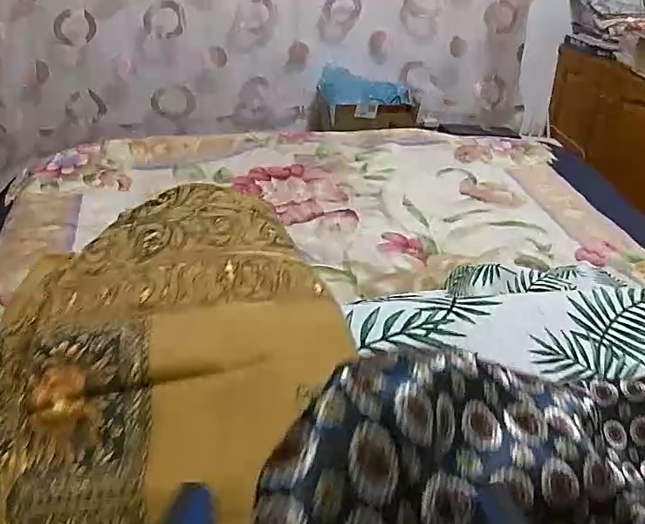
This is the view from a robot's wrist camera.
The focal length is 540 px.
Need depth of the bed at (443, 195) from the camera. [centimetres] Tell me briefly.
That's 112.9 cm.

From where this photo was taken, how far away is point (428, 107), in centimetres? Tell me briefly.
208.4 cm or so.

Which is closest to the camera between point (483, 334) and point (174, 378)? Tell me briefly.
Point (174, 378) is nearer the lens.

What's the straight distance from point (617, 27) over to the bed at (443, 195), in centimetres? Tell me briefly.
Just about 131.9 cm.

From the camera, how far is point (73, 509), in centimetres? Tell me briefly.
I'd estimate 16.3 cm.

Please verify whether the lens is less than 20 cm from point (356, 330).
No

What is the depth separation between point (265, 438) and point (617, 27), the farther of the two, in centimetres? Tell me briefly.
Something like 155.0 cm.

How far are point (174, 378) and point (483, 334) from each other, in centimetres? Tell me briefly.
Approximately 19.0 cm.

